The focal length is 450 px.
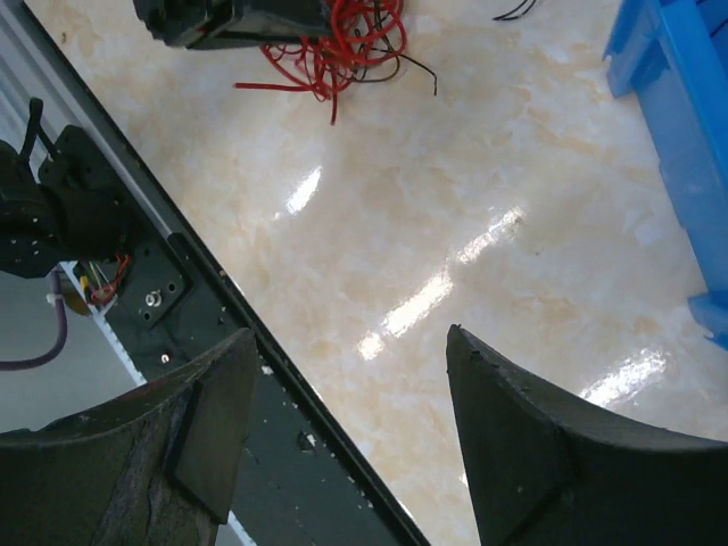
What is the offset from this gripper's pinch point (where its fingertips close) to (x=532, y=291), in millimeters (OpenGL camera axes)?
(111, 11, -134)

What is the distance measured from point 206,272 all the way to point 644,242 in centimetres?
32.1

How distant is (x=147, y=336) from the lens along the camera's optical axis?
0.397m

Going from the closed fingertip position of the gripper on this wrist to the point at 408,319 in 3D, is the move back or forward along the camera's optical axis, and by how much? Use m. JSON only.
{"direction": "forward", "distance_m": 0.166}

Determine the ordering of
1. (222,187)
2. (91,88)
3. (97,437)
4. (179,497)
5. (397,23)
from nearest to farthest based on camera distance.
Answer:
(97,437) → (179,497) → (397,23) → (222,187) → (91,88)

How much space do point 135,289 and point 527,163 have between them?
335 mm

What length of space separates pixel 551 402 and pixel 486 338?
21.4 centimetres

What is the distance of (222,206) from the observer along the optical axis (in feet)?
1.196

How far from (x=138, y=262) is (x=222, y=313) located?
0.302 feet

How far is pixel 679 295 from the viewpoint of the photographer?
0.832ft

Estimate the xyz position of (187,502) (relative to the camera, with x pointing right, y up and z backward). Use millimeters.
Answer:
(-35, -44, -86)

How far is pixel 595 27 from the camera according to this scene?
0.257 meters

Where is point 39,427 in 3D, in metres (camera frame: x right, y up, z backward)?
(-0.343, -0.159, -0.466)

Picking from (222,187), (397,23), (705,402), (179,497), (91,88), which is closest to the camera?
(179,497)

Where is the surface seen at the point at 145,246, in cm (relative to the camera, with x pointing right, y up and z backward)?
(-18.9, 2.6, -38.3)

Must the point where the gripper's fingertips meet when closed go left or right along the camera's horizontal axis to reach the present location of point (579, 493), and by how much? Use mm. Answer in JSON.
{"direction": "right", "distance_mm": 34}

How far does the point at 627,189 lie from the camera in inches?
10.17

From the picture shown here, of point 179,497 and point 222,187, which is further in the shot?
point 222,187

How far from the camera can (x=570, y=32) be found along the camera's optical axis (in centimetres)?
26.2

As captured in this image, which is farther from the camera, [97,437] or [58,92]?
[58,92]

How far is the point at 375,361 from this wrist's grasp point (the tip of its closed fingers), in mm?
183

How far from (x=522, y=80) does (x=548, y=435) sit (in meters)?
0.259

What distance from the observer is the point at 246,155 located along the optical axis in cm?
35.2

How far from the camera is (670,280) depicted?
0.255 m

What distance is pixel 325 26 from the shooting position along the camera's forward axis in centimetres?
26.5

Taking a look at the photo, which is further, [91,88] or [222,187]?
[91,88]

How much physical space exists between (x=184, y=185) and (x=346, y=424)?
238 millimetres
